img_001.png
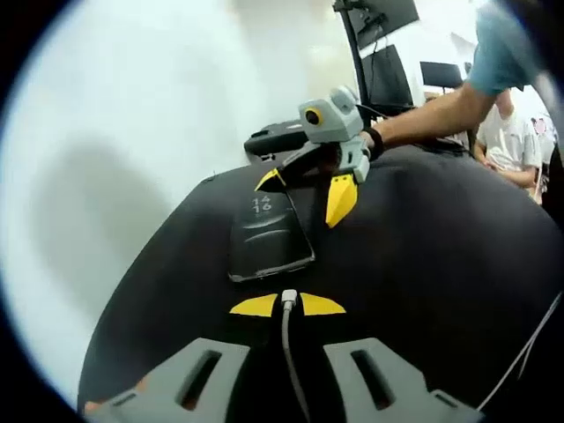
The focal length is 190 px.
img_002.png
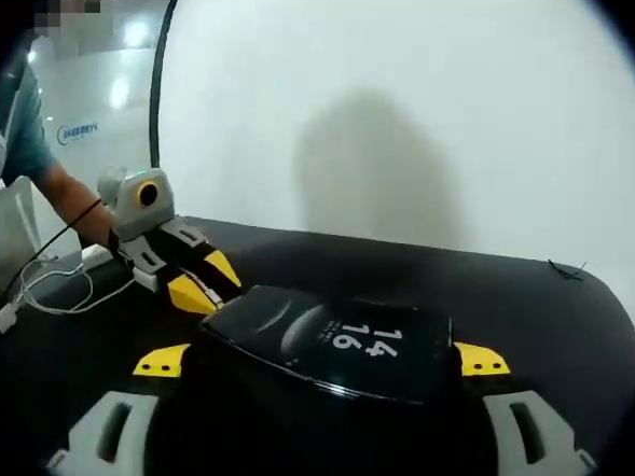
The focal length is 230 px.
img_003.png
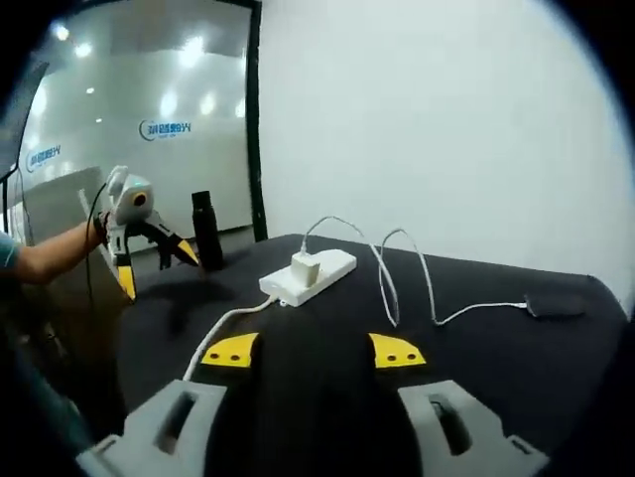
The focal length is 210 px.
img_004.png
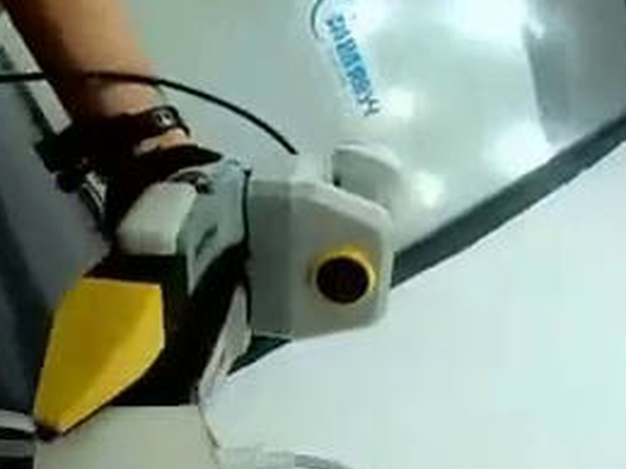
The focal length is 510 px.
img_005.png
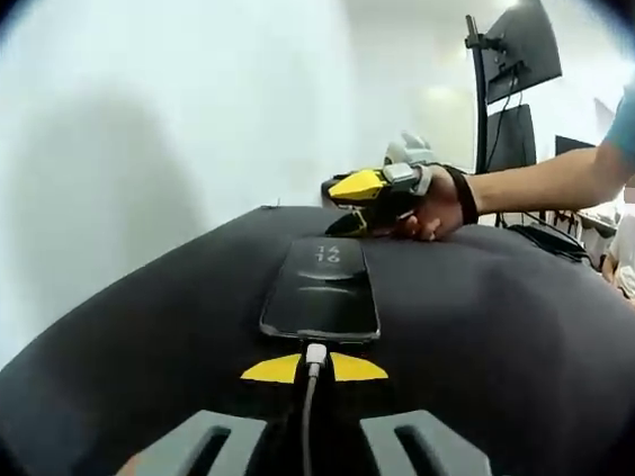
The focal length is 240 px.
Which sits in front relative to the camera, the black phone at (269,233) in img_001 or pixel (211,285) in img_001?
pixel (211,285) in img_001
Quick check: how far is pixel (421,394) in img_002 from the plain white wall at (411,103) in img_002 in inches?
11.2 inches
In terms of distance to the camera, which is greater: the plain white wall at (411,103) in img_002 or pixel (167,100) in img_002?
pixel (167,100) in img_002
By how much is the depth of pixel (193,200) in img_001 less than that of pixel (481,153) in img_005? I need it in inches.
10.2 inches
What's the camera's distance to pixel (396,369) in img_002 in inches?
2.9 inches
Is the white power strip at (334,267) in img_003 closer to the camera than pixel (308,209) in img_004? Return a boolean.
false
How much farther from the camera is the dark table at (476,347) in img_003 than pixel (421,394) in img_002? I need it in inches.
4.6 inches
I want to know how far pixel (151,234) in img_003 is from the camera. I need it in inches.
11.1 inches
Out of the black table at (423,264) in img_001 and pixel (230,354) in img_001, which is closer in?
pixel (230,354) in img_001
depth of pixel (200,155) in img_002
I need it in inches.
22.9 inches
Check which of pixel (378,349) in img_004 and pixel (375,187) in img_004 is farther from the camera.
pixel (378,349) in img_004
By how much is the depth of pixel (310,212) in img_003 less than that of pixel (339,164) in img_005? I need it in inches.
20.8 inches
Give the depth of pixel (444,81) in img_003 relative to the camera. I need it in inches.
14.1 inches
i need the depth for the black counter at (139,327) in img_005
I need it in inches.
5.0 inches
